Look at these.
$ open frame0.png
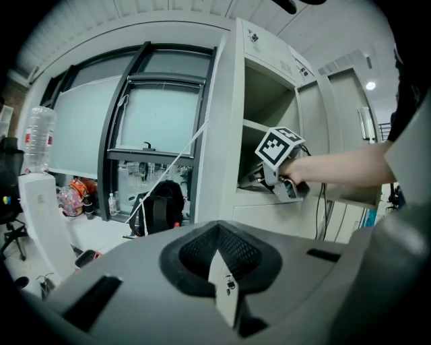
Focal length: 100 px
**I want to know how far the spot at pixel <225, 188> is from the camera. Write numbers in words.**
twenty-two centimetres

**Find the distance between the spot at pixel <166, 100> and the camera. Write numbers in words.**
eighty-three centimetres

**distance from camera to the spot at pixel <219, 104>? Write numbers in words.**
thirty-three centimetres

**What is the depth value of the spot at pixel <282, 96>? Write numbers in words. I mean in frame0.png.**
thirty-seven centimetres

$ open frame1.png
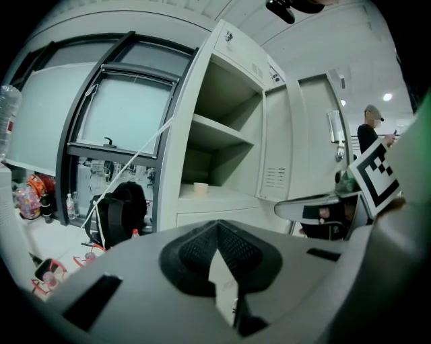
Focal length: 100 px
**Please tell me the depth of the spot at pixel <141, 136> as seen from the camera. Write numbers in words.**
seventy-two centimetres

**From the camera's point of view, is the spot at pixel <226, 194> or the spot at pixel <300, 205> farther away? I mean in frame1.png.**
the spot at pixel <226, 194>

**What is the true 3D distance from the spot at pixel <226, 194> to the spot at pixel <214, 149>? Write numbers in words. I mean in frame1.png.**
thirty-six centimetres

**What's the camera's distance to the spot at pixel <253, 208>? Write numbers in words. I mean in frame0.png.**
twenty-four centimetres

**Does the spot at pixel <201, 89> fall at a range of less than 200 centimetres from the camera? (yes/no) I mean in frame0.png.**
yes

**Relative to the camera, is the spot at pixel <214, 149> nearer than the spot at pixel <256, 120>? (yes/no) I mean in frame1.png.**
no

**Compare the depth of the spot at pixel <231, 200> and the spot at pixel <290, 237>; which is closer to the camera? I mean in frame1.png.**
the spot at pixel <290, 237>

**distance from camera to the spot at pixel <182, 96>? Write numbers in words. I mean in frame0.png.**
eighty-seven centimetres

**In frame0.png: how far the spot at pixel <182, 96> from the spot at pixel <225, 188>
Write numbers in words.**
one hundred ten centimetres

